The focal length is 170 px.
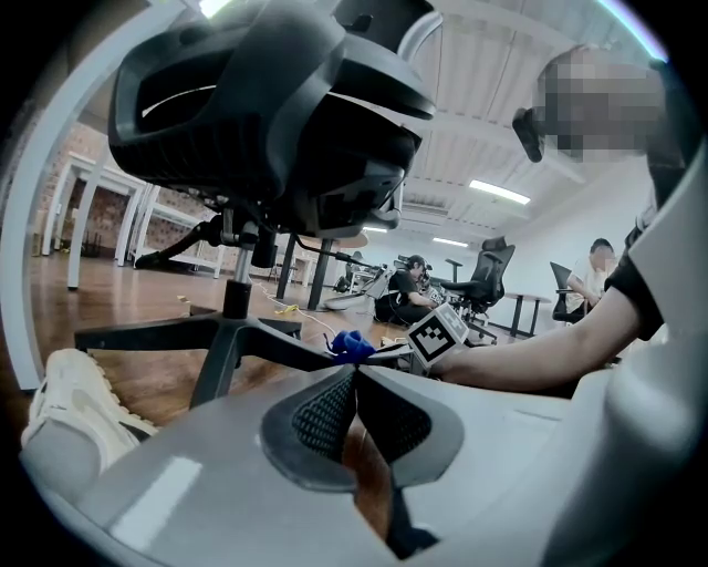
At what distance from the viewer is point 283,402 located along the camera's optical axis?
0.061m

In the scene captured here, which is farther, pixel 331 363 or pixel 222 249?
pixel 222 249

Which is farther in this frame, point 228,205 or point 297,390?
point 228,205

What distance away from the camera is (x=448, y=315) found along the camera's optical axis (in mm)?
241

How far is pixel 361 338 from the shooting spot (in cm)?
33.8

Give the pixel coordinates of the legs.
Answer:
(167,332)

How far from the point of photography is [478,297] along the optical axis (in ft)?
4.990

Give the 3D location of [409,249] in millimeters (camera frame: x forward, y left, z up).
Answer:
(5429, -1859, 1089)

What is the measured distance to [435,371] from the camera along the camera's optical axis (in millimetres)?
242

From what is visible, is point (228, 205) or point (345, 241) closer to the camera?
point (228, 205)

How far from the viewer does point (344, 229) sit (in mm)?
420

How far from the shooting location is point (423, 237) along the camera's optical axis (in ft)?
17.884

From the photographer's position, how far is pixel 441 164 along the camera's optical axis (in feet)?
9.744

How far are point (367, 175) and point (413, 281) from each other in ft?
4.812

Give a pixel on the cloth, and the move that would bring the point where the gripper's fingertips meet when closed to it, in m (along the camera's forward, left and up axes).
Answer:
(351, 346), offset (0.209, 0.014, -0.073)

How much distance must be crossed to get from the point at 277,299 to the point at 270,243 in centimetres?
125.6

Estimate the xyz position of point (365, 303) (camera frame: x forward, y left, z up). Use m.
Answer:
(1.790, -0.120, -0.236)

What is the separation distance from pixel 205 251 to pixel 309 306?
1961 mm

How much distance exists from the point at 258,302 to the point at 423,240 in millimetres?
5497
